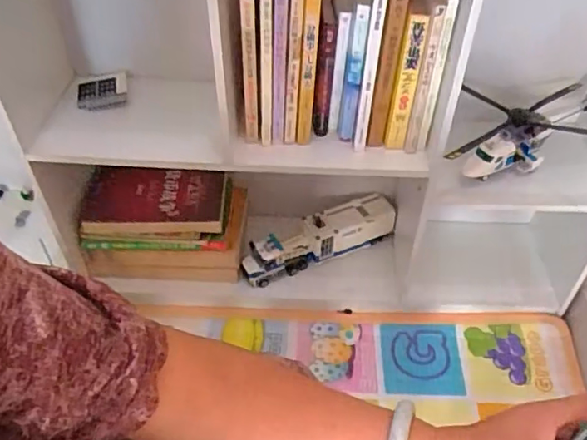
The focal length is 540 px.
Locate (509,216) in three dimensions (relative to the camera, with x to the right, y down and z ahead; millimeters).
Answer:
(454, -7, 1118)

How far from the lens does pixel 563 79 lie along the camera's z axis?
0.865m

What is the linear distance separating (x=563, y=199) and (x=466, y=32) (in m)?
0.327

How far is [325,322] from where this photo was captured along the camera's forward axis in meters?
1.031

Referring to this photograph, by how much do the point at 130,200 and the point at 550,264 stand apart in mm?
811

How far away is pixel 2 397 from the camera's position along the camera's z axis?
0.303 m

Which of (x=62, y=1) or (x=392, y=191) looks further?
(x=392, y=191)

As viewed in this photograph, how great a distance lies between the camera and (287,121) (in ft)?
2.670

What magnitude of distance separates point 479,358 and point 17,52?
0.942 m

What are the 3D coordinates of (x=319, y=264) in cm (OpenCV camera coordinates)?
(5.2, 8.9, 105.8)

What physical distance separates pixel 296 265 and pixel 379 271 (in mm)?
164

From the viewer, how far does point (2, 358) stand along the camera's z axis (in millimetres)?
294

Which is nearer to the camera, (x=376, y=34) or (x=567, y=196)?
(x=376, y=34)

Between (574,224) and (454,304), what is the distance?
1.013 ft

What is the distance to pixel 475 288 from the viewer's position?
101.3 centimetres

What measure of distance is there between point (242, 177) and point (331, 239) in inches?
8.82

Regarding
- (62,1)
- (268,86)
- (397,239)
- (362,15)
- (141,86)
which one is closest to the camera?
(362,15)

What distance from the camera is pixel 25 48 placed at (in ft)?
2.908

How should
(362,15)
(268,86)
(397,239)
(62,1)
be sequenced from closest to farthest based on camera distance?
(362,15), (268,86), (62,1), (397,239)

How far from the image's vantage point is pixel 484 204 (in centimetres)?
81.5

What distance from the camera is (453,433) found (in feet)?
1.153

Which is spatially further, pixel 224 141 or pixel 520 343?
pixel 520 343

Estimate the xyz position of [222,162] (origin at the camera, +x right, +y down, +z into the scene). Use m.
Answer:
(-0.104, -0.084, 0.800)
